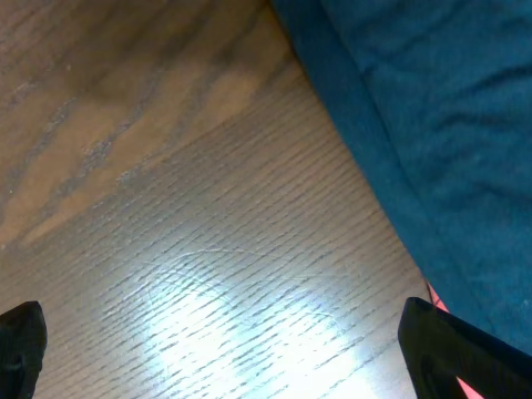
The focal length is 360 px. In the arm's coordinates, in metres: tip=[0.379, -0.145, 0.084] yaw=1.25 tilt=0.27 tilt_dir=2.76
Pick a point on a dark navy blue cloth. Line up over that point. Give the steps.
Dark navy blue cloth: pixel (442, 77)
Spot straight below the gripper: (217, 236)
Offset right in the image ≈ 0.101 m
Offset up in the image ≈ 0.077 m
Image right, in the arm's axes = (cos(yaw), sin(yaw)) = (cos(1.25), sin(1.25)) = (0.315, 0.949)
Image up, in the arm's axes = (-sin(yaw), cos(yaw)) = (-0.949, 0.315)
Move = offset right × image right + offset up × image up = 0.101 × (0.315, 0.949) + 0.077 × (-0.949, 0.315) = (-0.041, 0.120) m
Goal = tip + move = (0.379, -0.145) + (-0.041, 0.120) = (0.338, -0.025) m
Length of the move = √((-0.041)² + 0.120²) = 0.127 m
Lined up before moving (within 0.02 m)? 0.127 ≥ 0.02, so no
